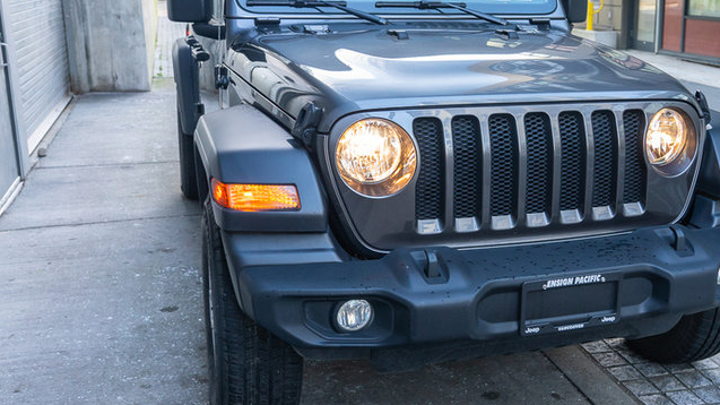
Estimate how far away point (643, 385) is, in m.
3.77
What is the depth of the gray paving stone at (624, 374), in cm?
390.2
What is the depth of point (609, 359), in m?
4.05
